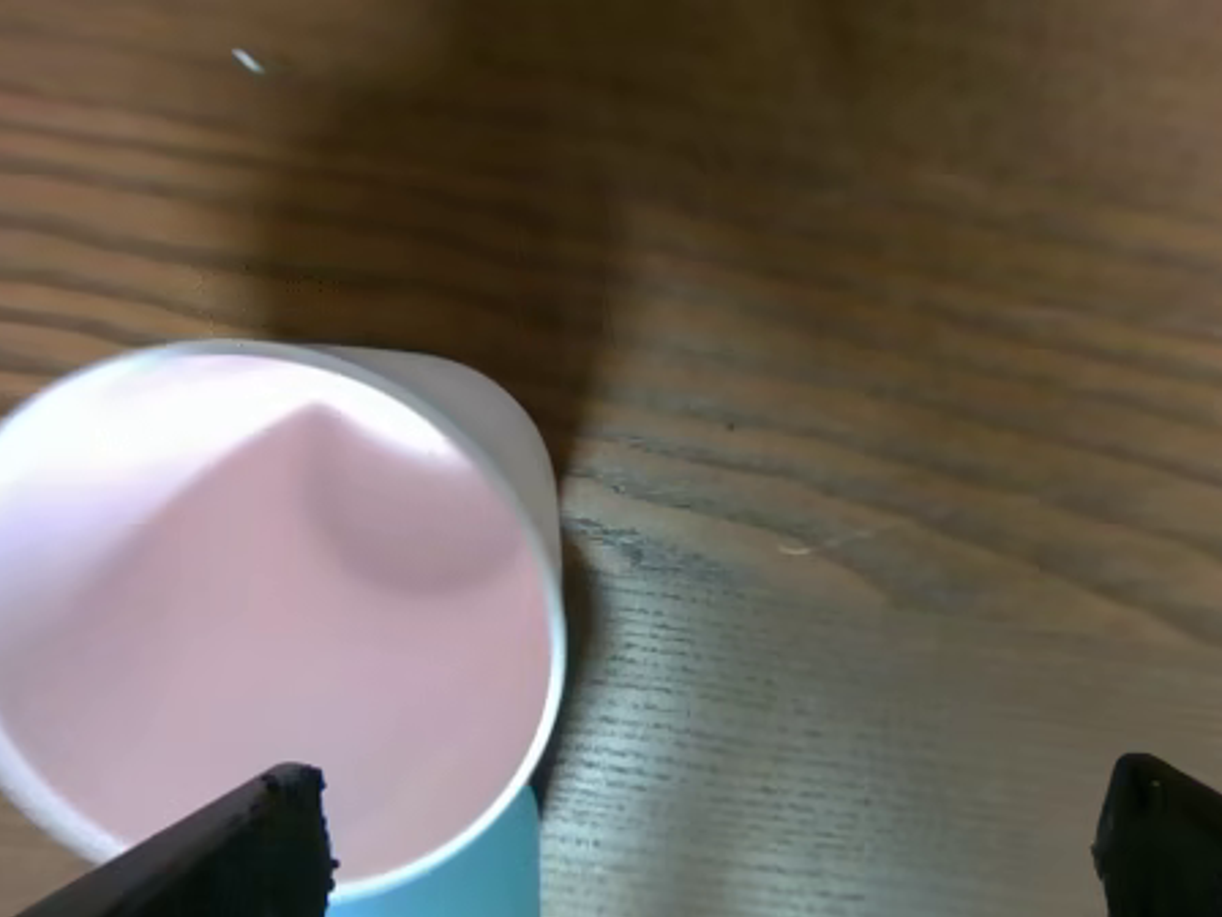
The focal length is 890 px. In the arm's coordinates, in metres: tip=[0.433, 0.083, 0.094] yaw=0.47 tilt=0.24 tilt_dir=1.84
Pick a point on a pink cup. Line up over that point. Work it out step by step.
Pink cup: at (135, 577)
Where the gripper would land: (668, 539)
Offset right in the image ≈ -0.082 m
Offset up in the image ≈ 0.011 m (as if seen from straight overhead; perspective puts the point's pixel below the landing spot)
Image right, in the arm's axes = (cos(yaw), sin(yaw)) = (cos(0.47), sin(0.47)) = (0.892, 0.453)
Image up, in the arm's axes = (-sin(yaw), cos(yaw)) = (-0.453, 0.892)
Move = offset right × image right + offset up × image up = -0.082 × (0.892, 0.453) + 0.011 × (-0.453, 0.892) = (-0.078, -0.027) m
Goal = tip + move = (0.433, 0.083) + (-0.078, -0.027) = (0.355, 0.056) m
Length of the move = √((-0.078)² + (-0.027)²) = 0.083 m
Lined up to begin with (within 0.02 m)? 0.083 ≥ 0.02, so no
